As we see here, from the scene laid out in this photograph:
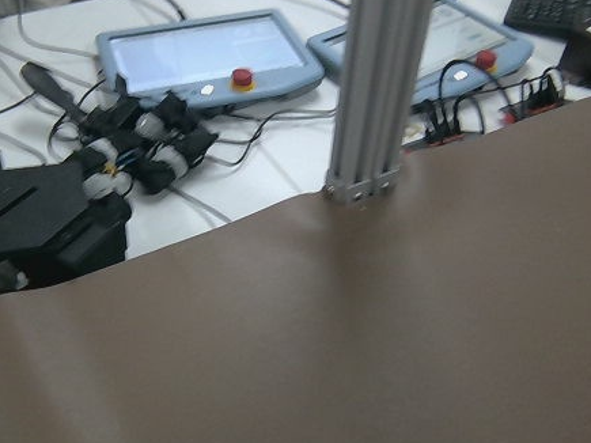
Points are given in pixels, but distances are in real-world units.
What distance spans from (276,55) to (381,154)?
41.4 centimetres

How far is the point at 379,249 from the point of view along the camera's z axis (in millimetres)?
568

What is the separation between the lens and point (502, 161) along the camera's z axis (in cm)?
67.0

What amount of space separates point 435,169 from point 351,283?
0.595 feet

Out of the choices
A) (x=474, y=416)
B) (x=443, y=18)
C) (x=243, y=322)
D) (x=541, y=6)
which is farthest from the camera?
(x=541, y=6)

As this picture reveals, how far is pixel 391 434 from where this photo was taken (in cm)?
44.5

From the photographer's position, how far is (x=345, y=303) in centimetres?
52.2

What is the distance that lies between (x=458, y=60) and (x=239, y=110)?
324mm

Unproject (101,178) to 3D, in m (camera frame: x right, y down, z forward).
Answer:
(-0.203, -0.045, 0.651)

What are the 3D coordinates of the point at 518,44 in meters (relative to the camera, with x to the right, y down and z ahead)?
(0.337, -0.269, 0.986)

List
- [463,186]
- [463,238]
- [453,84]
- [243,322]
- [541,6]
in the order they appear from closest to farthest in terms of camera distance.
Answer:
[243,322]
[463,238]
[463,186]
[453,84]
[541,6]

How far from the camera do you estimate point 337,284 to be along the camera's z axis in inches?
21.08

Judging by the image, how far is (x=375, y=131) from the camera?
555mm

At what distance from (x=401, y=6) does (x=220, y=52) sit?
1.644ft

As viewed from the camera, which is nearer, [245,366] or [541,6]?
[245,366]

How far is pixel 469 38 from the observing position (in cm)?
99.6

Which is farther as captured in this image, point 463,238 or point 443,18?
point 443,18

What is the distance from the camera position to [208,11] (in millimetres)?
1076

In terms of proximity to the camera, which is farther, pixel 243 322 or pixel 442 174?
pixel 442 174

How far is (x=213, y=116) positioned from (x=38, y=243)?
392 millimetres

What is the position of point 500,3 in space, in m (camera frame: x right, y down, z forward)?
(0.363, -0.387, 1.153)

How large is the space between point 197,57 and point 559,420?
2.237ft

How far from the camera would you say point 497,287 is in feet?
1.80
